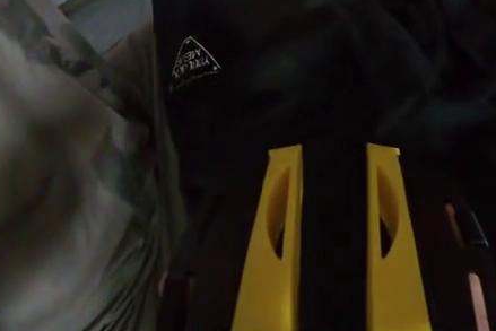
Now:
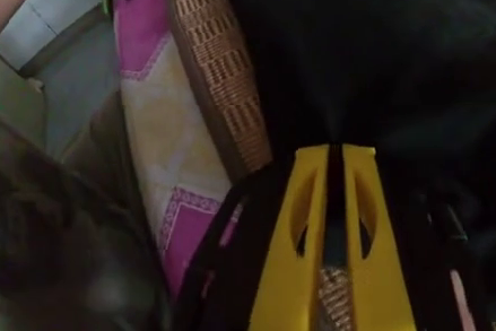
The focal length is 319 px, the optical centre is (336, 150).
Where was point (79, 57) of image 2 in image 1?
[110, 8]
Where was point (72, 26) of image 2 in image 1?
out of view
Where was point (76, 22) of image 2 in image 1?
out of view
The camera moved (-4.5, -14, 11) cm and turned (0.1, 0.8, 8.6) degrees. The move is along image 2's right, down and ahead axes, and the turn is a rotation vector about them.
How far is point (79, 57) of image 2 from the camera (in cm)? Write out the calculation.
Same point in image 1: (110, 8)
Lens distortion: too large to triangulate
Depth by eye ~ 182.3 cm
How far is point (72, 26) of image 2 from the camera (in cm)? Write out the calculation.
Same point in image 1: out of view, so can't triangulate
Depth by eye ~ 190.3 cm
